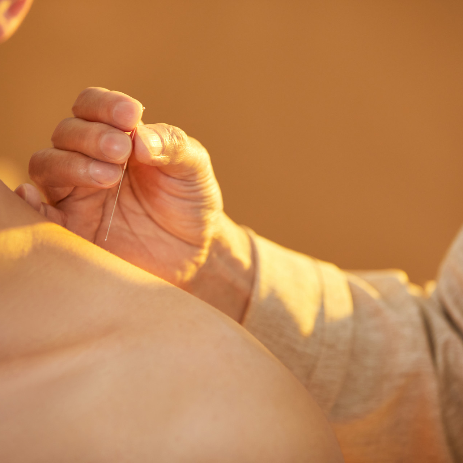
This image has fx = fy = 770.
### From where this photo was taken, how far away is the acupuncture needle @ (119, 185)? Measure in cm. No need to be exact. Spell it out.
thirty centimetres

